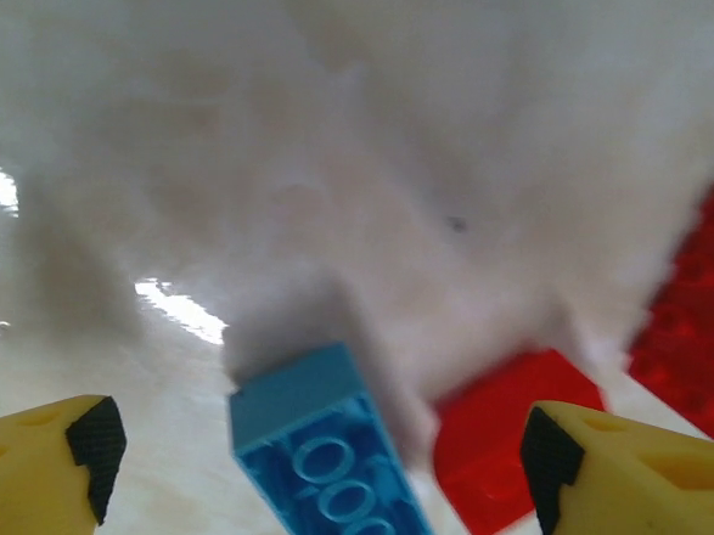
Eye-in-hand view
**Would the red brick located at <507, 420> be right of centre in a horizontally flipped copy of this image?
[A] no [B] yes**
[A]

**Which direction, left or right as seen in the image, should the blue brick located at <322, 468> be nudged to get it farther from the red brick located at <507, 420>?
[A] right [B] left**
[B]

